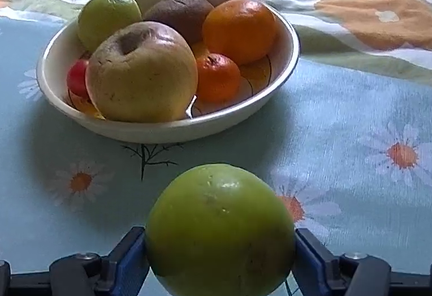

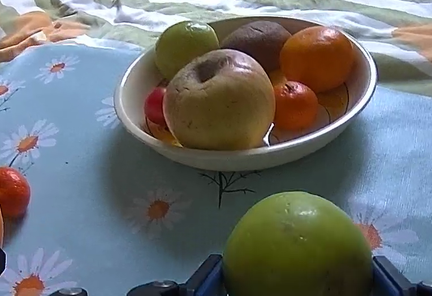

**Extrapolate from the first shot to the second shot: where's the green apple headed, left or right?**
right

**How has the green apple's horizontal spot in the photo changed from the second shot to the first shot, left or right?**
left

